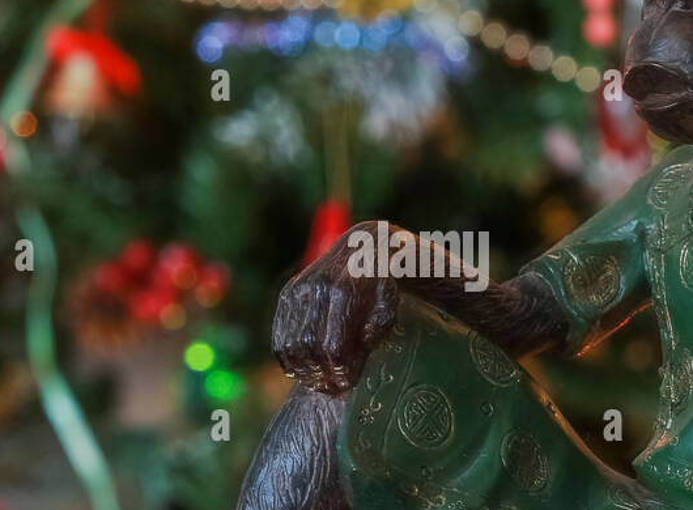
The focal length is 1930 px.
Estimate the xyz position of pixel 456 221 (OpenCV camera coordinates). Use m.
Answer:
(0.13, -0.04, 2.28)

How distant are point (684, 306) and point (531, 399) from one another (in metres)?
0.13

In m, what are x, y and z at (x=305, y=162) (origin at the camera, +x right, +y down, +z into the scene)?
(-0.05, -0.10, 2.20)

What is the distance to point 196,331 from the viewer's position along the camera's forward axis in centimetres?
224

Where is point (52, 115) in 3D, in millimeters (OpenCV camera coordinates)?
(-351, -166, 2334)

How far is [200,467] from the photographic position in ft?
7.05

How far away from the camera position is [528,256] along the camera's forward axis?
2.31 m

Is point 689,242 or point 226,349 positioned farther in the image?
point 226,349

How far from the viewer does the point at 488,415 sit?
1121 millimetres

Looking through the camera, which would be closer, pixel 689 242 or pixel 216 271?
pixel 689 242

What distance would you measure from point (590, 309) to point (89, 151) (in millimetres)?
1172

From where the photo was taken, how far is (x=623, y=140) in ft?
7.10

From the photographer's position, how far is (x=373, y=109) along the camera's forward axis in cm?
219

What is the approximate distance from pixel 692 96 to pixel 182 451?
118cm

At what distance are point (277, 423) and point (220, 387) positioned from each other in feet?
3.49

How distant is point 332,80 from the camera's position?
220 cm

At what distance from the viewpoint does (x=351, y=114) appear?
7.16 ft

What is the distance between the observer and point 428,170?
228 centimetres

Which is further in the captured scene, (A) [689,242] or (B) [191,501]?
(B) [191,501]

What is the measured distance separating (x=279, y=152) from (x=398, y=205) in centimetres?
17

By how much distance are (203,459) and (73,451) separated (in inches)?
11.8
